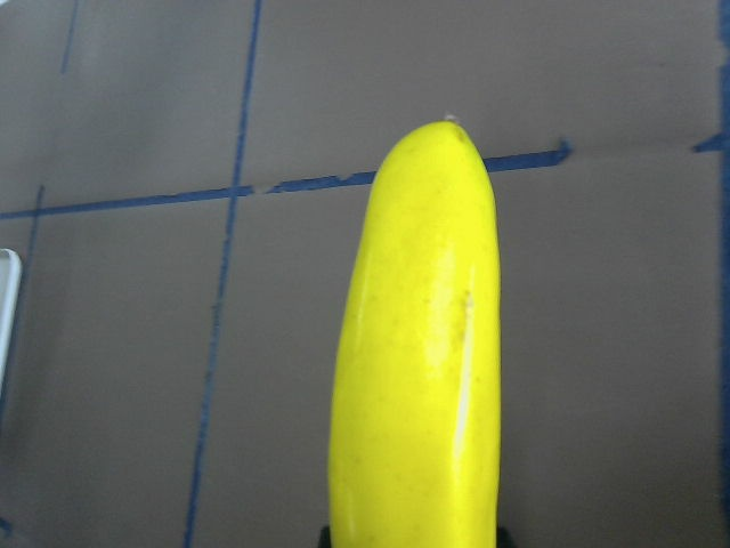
[request] How far off is the spot at pixel (146, 227) from whoever took this picture in cm?
[reply] About 61 centimetres
[request] From the viewpoint of this shot, is the spot at pixel (335, 118) under 30 centimetres away?
[reply] No
[request] Give me the depth of the spot at pixel (553, 467). [cm]
[reply] About 32 centimetres
[request] What distance is the spot at pixel (299, 83) from the camera at in cm?
[reply] About 51 centimetres
[request] closer to camera: the spot at pixel (394, 364) or the spot at pixel (584, 402)?
[reply] The spot at pixel (394, 364)
